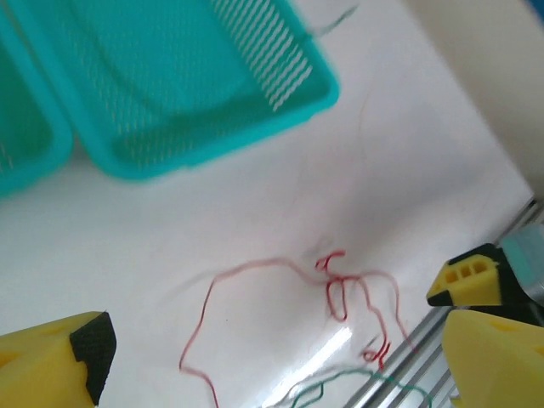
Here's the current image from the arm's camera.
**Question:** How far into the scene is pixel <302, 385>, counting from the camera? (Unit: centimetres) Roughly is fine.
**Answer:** 36 centimetres from the camera.

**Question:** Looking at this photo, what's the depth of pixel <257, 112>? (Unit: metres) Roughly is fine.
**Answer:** I'd say 0.43 metres.

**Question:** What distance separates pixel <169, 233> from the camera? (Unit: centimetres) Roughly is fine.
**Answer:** Approximately 35 centimetres.

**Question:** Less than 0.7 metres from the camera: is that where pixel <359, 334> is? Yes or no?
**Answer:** Yes

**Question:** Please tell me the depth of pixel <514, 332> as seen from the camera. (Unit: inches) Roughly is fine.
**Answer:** It's about 3 inches away.

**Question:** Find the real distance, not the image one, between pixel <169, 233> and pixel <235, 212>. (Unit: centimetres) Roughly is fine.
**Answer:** approx 8 centimetres

